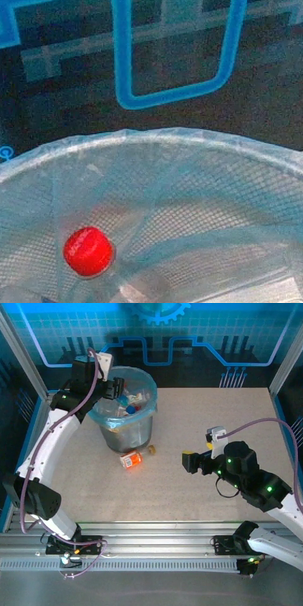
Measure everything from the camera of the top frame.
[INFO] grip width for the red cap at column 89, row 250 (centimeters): 3.2
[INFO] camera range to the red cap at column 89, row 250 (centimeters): 26.3
